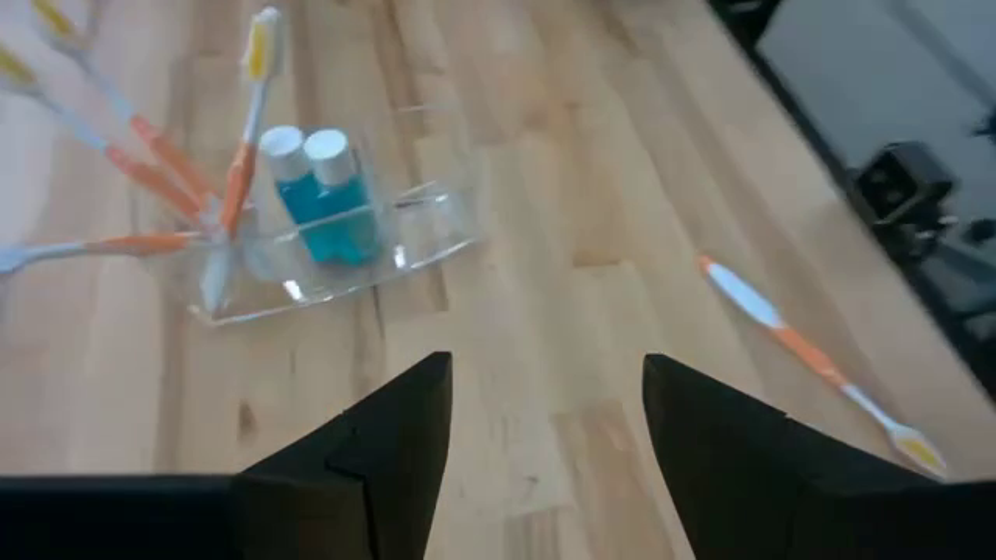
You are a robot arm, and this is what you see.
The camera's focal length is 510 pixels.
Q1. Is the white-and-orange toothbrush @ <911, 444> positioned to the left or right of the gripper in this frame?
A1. Right.

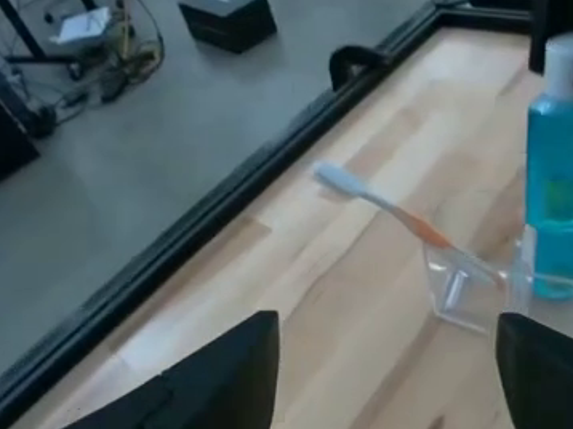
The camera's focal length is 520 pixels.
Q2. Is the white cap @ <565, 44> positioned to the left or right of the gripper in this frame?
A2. Right.

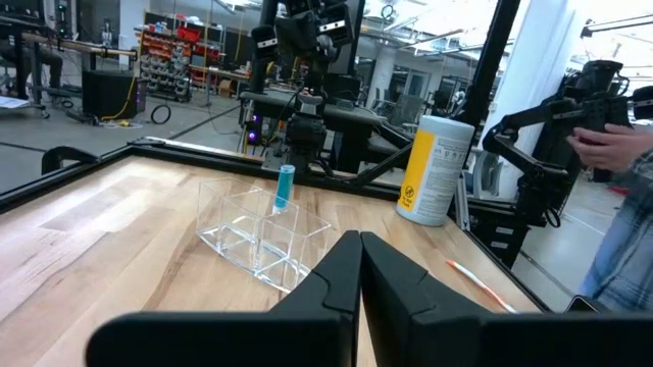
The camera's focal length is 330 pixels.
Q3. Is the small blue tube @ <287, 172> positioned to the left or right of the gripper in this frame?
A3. Left.

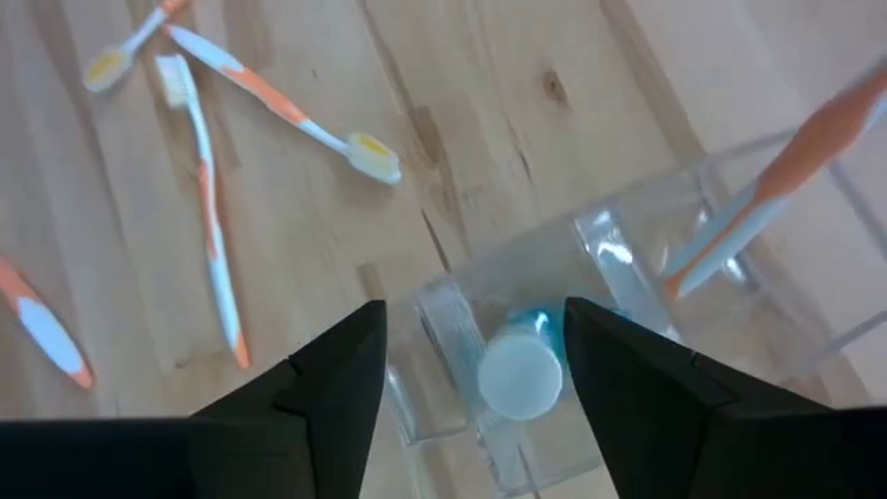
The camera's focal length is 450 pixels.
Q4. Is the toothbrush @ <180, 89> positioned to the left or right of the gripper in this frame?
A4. Left.

